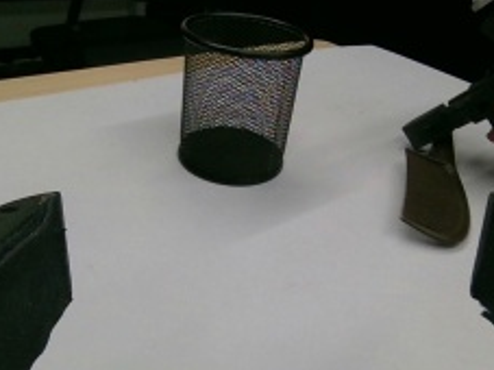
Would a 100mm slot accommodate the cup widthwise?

Yep

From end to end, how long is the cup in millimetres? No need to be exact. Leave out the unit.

127

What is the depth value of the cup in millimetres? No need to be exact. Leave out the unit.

316

